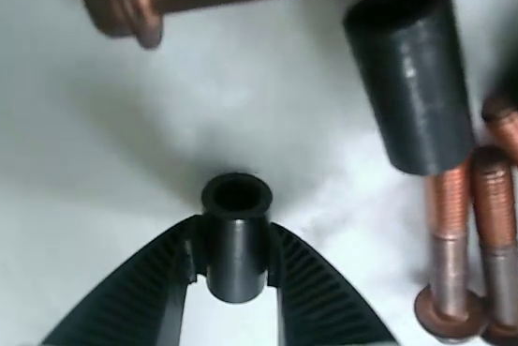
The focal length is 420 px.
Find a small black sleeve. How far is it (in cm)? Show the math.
Position in the image: (237, 231)
Edge pixels: (205, 238), (271, 238)
Apparent size = 271 - 205 = 66 px
Physical size ≈ 1.8 cm
Depth = focal length · physical size / apparent size = 420 · 1.8 / 66 = 11.5 cm
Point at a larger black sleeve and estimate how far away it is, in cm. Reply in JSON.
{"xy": [410, 80], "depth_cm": 7.4}
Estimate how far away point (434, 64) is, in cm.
7.1
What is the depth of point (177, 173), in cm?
11.4
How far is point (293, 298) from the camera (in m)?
0.096
